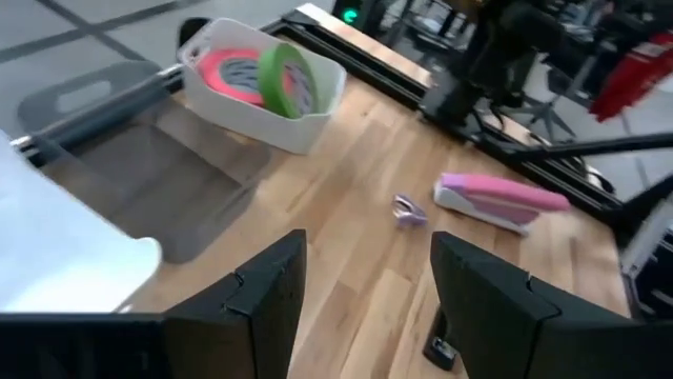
Input: hey, could you tell me where the tape is compared to the gripper's fingertips? i'd like x, y, z in mm, with the camera's axes being x right, y up, z backward.
Output: [-97, 159, -307]
Input: Please report the offset of the small lilac stapler remover from the fingertips as a signed x, y, z triple in mm along the camera axes x right, y up, z backward.
Output: [86, -6, -361]
Input: Give the coordinates of the pink stapler relative to where the fingertips meet when the gripper is closed, in mm, camera axes x right, y up, z backward.
Output: [225, 11, -375]
